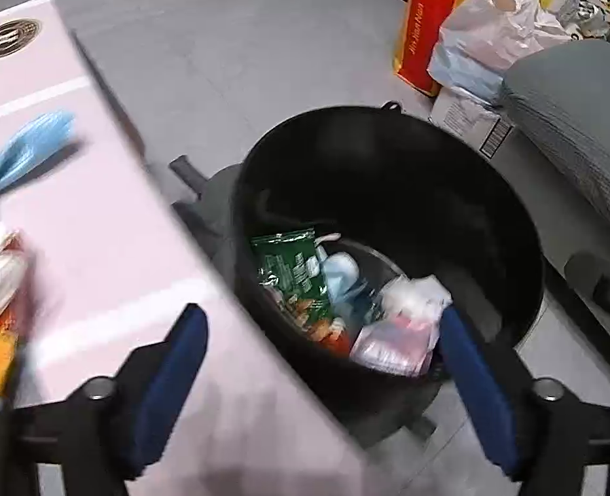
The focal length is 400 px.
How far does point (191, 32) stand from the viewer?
105.8 cm

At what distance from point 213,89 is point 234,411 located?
0.901 metres

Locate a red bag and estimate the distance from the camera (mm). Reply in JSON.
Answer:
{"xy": [427, 32], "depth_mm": 951}

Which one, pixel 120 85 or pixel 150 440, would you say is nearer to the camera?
pixel 150 440

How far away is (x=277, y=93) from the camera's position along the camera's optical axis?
96.3 cm

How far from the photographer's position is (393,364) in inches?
12.22

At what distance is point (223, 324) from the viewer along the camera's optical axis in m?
0.205

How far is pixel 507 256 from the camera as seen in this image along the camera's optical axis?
0.967ft

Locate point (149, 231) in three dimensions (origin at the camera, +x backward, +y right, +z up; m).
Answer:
(-0.224, -0.091, 0.008)

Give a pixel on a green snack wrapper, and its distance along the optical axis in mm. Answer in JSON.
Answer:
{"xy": [290, 267], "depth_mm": 347}

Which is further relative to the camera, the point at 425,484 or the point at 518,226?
the point at 425,484

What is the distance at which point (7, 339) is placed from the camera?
153 mm

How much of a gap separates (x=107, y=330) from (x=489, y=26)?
90.1cm

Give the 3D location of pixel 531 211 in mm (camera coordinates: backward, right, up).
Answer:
(-672, 427, 62)

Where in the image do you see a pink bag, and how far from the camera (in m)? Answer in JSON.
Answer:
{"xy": [398, 339], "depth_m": 0.329}

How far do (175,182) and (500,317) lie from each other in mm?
654

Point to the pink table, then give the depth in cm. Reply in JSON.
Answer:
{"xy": [123, 258], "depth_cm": 21.2}

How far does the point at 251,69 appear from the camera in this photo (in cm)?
100.3

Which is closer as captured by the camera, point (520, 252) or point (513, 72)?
point (520, 252)

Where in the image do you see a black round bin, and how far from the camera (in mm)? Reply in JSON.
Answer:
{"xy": [502, 205], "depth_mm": 300}

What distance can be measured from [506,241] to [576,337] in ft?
2.144

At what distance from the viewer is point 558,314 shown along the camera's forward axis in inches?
30.00
